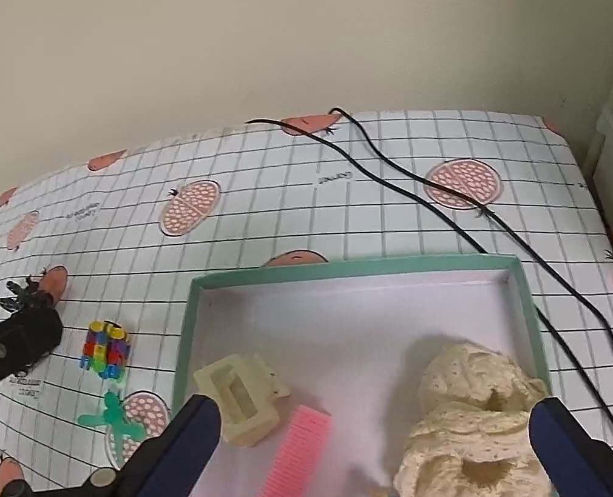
Determine whether the spot at 342,226 is positioned farther from the camera than the spot at 416,464. Answer in JSON.

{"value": true}

What depth would a depth sensor at the camera report for the spot at 112,236? Use cm. Answer in JSON.

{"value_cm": 37.1}

what depth is the spot at 465,150 at
Use cm. Answer in JSON.

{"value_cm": 33.1}

Is the spot at 137,260 in front of the spot at 551,208, as seen from the camera? Answer in JSON.

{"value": false}

What distance is the spot at 390,202 from the camera at? Use cm. Answer in JSON.

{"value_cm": 31.0}

How far are the spot at 342,226 and the spot at 416,464 from each other? Use cm. Answer in JSON.

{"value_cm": 19.3}

